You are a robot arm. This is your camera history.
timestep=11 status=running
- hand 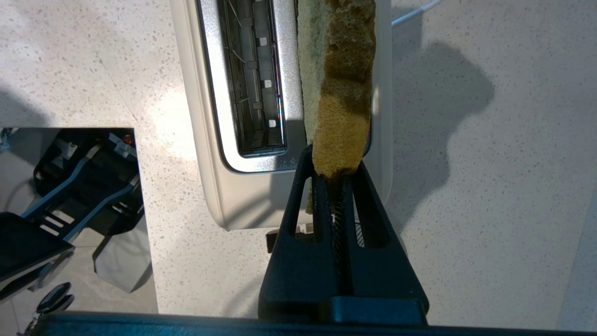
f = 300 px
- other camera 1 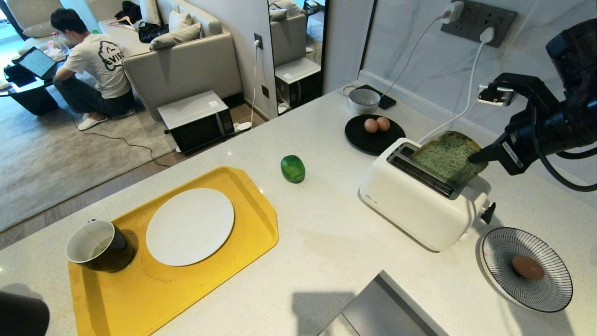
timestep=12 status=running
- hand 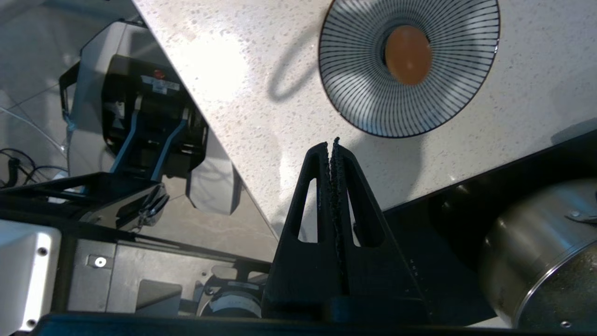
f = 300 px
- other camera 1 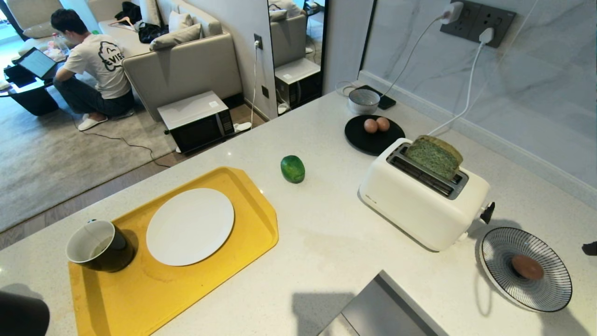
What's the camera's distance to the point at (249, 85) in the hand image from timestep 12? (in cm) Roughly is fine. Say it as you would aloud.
thirty-four centimetres
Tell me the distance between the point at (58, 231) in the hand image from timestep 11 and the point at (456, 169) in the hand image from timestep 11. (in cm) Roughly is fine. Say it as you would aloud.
ninety-nine centimetres
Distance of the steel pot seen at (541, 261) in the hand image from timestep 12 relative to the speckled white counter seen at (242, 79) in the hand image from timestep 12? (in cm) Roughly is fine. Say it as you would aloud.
thirty-nine centimetres
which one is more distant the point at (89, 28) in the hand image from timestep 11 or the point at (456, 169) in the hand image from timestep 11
the point at (456, 169) in the hand image from timestep 11
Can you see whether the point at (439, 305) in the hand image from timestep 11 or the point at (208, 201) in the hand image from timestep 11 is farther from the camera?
the point at (439, 305) in the hand image from timestep 11
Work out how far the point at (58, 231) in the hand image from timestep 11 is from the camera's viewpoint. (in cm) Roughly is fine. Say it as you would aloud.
eighty-three centimetres
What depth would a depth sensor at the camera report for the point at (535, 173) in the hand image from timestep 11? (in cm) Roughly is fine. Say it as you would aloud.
thirty-nine centimetres
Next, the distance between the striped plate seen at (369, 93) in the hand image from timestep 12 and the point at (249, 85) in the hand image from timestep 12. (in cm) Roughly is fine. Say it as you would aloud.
thirteen centimetres
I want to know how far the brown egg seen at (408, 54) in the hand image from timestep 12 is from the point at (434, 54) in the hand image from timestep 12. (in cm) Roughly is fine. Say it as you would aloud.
five centimetres
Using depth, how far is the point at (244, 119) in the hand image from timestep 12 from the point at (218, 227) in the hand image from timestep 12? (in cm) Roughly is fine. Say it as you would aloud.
one hundred thirty centimetres
